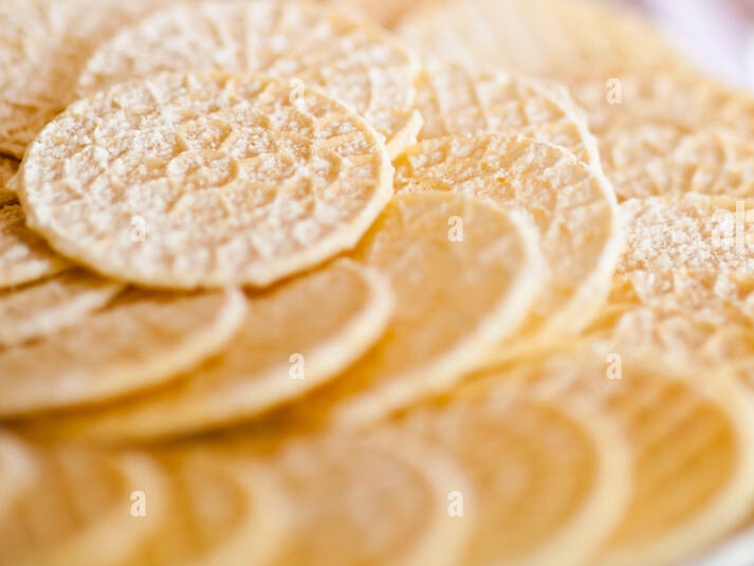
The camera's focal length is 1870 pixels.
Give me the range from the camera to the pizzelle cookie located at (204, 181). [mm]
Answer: 607
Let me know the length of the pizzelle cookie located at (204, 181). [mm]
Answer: 120
